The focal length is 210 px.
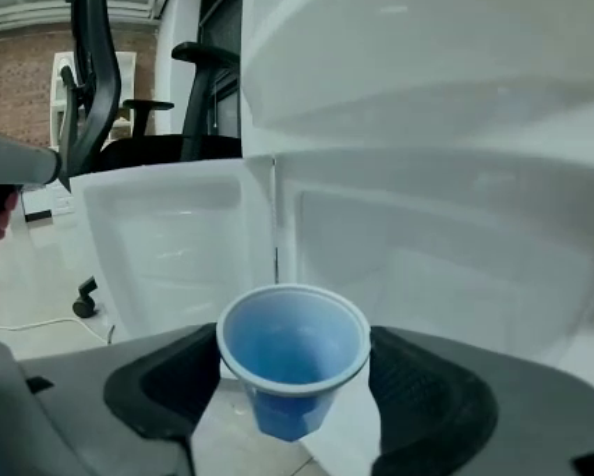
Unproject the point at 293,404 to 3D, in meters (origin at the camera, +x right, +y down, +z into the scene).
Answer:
(-0.001, 0.062, 0.068)

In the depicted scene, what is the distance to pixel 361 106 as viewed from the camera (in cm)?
7.2

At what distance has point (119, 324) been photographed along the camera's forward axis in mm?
304

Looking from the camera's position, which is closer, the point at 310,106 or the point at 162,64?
the point at 310,106

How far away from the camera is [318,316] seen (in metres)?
0.103

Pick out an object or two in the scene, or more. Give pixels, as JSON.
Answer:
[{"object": "blue cup", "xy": [292, 360]}]

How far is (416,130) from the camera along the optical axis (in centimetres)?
6.0

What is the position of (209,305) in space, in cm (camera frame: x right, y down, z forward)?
(-13.2, 10.3, 30.4)

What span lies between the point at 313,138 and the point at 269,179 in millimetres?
108

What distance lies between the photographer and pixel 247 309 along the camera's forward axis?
10.0 cm

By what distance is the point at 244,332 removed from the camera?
0.322ft

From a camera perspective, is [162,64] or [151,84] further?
[151,84]

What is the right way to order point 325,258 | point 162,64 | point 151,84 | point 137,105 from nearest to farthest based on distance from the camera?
point 325,258
point 137,105
point 162,64
point 151,84

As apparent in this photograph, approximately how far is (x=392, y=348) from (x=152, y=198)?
299 millimetres

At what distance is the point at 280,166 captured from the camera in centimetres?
19.9

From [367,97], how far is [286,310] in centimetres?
10.4

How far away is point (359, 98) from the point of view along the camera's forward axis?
0.070 metres

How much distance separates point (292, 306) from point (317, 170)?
111 mm
